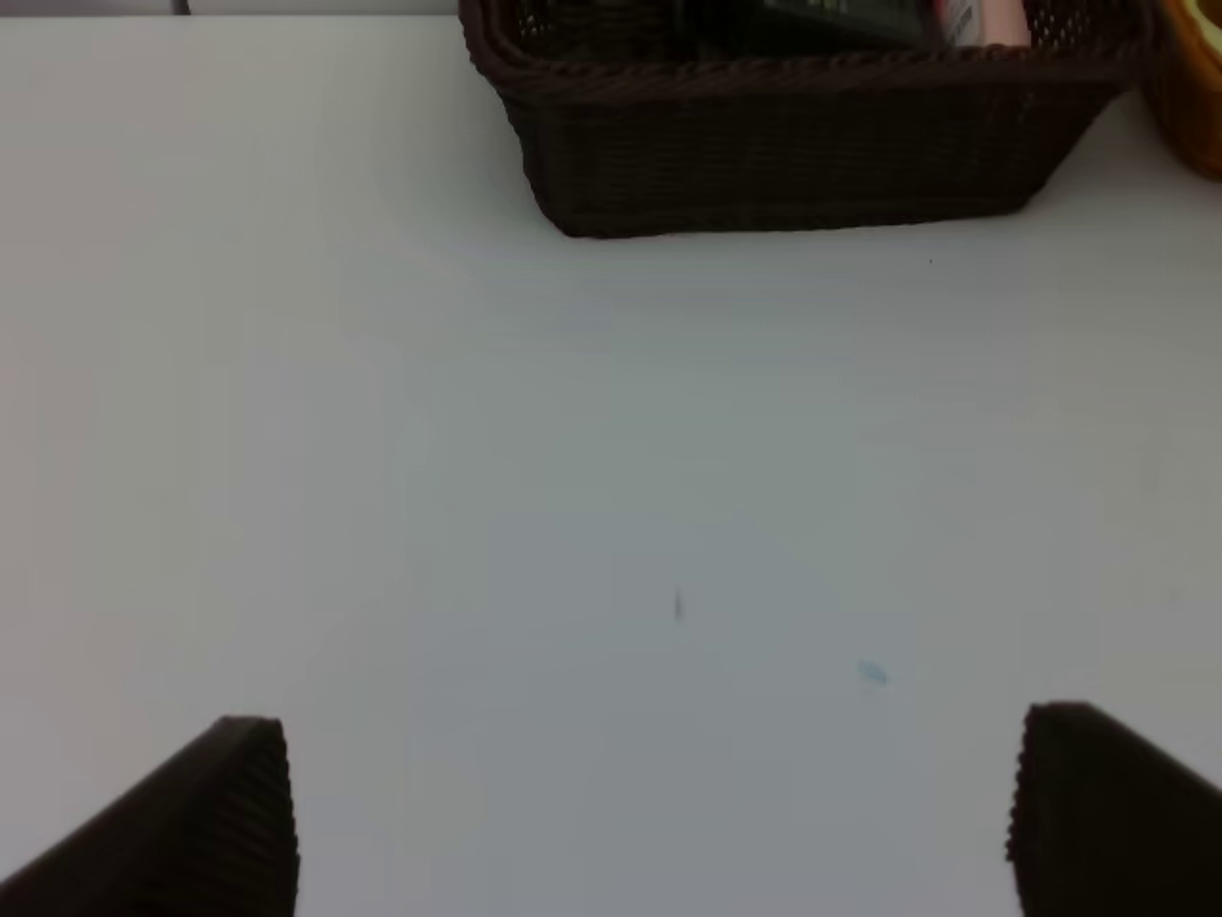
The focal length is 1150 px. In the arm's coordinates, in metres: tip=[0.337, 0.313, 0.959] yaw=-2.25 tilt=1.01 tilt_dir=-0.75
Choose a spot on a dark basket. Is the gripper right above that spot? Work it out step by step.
Dark basket: at (802, 132)
Going straight down, the gripper lands: below the image
Gap right in the image ≈ 0.099 m
Gap up in the image ≈ 0.346 m
Image right, in the arm's axes = (cos(yaw), sin(yaw)) = (cos(-2.25), sin(-2.25)) = (-0.628, -0.778)
Image up, in the arm's axes = (-sin(yaw), cos(yaw)) = (0.778, -0.628)
Move = gap right · image right + gap up · image up = 0.099 · (-0.628, -0.778) + 0.346 · (0.778, -0.628) = (0.207, -0.294) m
New position = tip + move = (0.337, 0.313) + (0.207, -0.294) = (0.544, 0.019) m
Distance to move = √(0.207² + (-0.294)²) = 0.360 m
Lined up (within 0.02 m)? 0.360 ≥ 0.02, so no
